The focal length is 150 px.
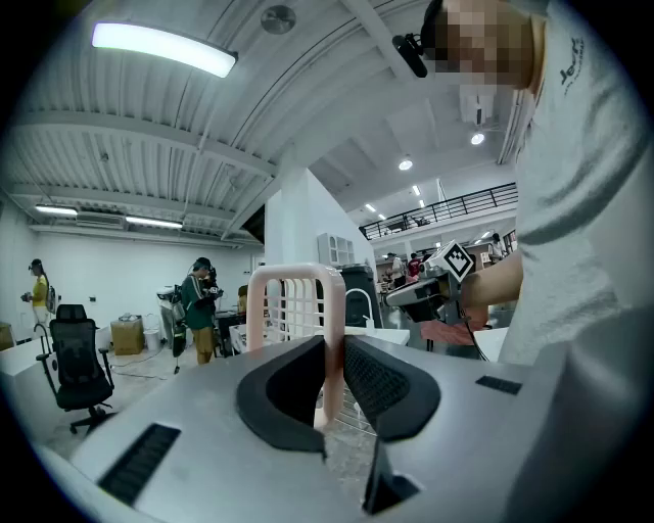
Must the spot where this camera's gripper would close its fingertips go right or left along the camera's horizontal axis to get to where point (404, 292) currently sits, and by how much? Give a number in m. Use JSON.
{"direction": "right", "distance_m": 0.129}

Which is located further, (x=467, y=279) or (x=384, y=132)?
(x=384, y=132)

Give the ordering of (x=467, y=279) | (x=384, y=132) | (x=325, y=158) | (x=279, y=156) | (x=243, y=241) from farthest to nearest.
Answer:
(x=325, y=158) > (x=384, y=132) > (x=243, y=241) > (x=279, y=156) > (x=467, y=279)

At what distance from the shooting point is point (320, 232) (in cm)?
317.3

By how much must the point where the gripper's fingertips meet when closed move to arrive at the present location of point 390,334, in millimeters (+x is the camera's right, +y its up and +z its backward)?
(402, -450, -833)

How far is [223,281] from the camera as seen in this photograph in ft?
12.91

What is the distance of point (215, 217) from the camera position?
8.818ft

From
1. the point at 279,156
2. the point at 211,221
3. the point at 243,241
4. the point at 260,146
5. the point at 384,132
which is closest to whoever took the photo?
the point at 260,146

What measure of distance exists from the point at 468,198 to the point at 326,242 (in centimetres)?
638.9

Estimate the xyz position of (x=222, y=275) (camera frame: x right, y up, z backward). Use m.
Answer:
(-3.111, -0.446, -3.941)

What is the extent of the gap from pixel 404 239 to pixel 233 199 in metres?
6.56

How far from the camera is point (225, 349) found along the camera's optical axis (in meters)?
1.72

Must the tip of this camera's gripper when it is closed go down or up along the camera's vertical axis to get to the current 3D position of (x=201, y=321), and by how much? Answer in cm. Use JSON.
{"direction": "down", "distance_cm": 69.5}

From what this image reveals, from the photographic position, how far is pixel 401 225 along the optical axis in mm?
7391

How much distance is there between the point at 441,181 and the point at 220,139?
8.32 meters

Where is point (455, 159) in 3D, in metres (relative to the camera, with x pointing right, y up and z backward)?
(5.359, 4.292, -4.827)

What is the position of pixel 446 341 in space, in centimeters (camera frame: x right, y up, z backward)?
(94.9, -67.0, -100.2)

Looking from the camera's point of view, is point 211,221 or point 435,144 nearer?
point 211,221

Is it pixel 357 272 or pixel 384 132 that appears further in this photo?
pixel 384 132

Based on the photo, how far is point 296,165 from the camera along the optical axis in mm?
1683

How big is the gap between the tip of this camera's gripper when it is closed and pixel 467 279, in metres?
0.29

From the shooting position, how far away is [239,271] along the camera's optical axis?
4370 mm

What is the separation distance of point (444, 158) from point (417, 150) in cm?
124.8

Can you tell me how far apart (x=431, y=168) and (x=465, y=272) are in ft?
26.54

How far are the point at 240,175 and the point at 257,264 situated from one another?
3.36 m

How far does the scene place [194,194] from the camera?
2.12 meters

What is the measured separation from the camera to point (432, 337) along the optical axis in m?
1.08
